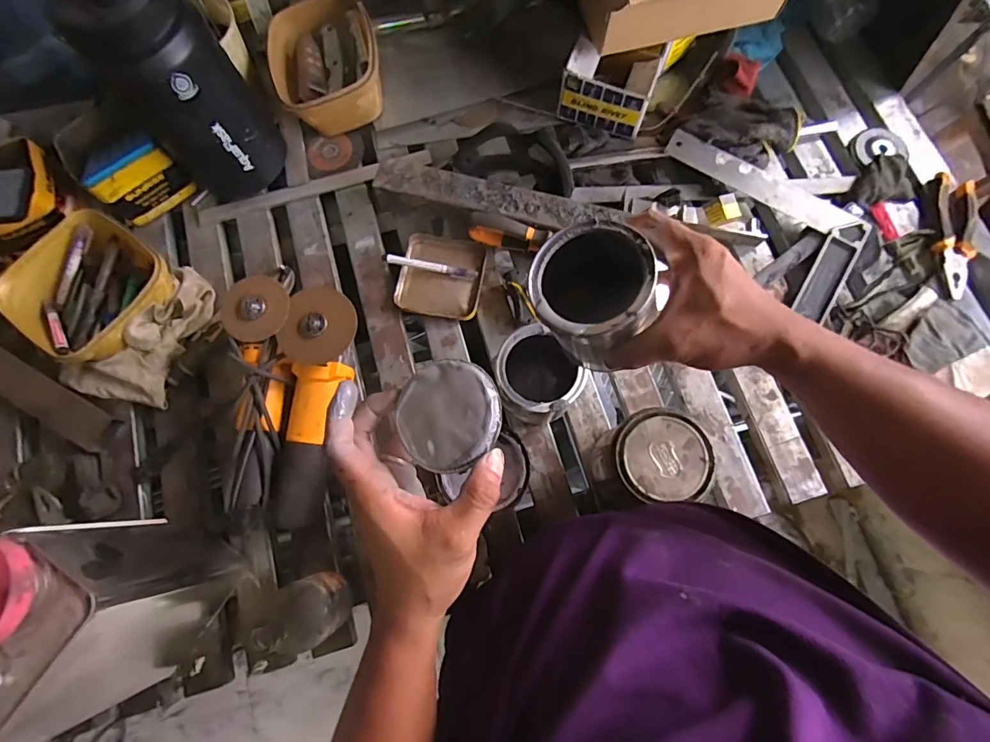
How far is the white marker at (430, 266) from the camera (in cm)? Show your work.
Edges: (383, 257), (477, 276)
Physical size parallel to the image plane ≈ 13.5 cm
Size in the image = √((477 - 383)² + (276 - 257)²) = 96 px
Focal length ≈ 480 px
Depth = focal length × physical size / size in the image = 480 × 13.5 / 96 = 67.5 cm
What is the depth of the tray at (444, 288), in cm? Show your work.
Edges: (400, 270), (481, 284)
Physical size parallel to the image plane ≈ 11.9 cm
Size in the image = √((481 - 400)² + (284 - 270)²) = 82 px
Depth = focal length × physical size / size in the image = 480 × 11.9 / 82 = 69.7 cm
